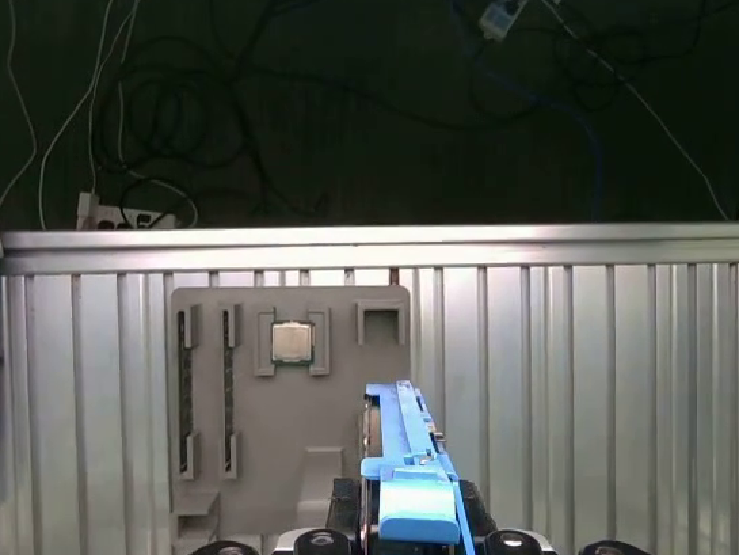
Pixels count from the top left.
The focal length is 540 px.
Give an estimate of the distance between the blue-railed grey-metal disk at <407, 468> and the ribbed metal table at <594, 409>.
Approximately 412 mm
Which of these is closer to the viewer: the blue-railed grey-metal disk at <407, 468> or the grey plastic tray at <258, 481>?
The blue-railed grey-metal disk
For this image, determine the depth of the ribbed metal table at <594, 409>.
Approximately 487 mm
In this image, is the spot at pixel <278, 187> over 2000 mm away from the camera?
Nope
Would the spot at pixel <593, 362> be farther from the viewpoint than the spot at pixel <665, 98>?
Nope
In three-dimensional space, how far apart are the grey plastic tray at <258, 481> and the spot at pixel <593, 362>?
Approximately 320 mm
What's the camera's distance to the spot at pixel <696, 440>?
Approximately 491 mm
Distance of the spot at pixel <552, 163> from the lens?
Approximately 1338 mm
